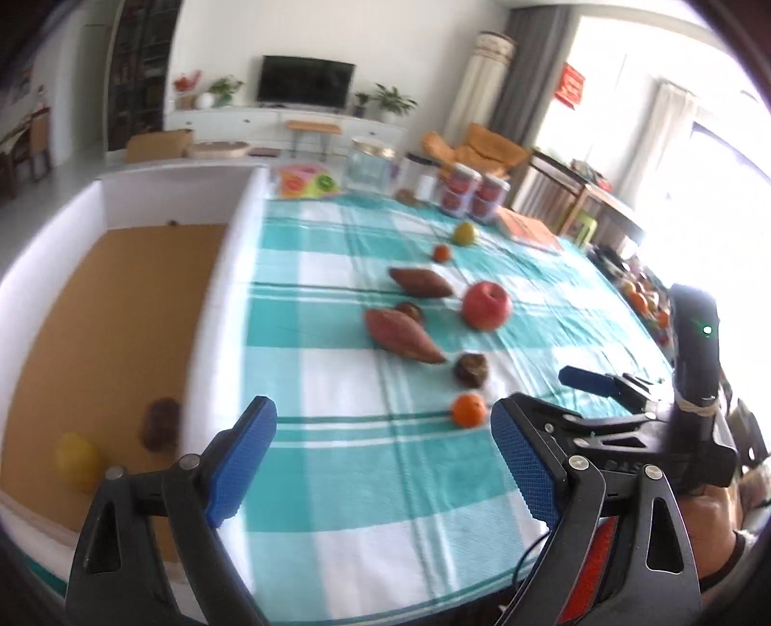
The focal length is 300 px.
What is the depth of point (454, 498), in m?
0.216
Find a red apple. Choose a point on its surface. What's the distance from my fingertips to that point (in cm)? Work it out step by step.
Where the fingertips would meet: at (381, 396), depth: about 13.1 cm
Red apple: at (485, 309), depth: about 34.9 cm
Ahead = object depth - fingertip depth = 34.9 - 13.1 = 21.8 cm
Right of the fingertips: about 12.8 cm
Down from the fingertips: about -4.6 cm
Total distance = sqrt(ahead^2 + right^2 + down^2) = sqrt(21.8^2 + 12.8^2 + (-4.6)^2) = 25.7 cm
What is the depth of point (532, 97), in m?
1.795
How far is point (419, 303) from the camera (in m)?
0.389
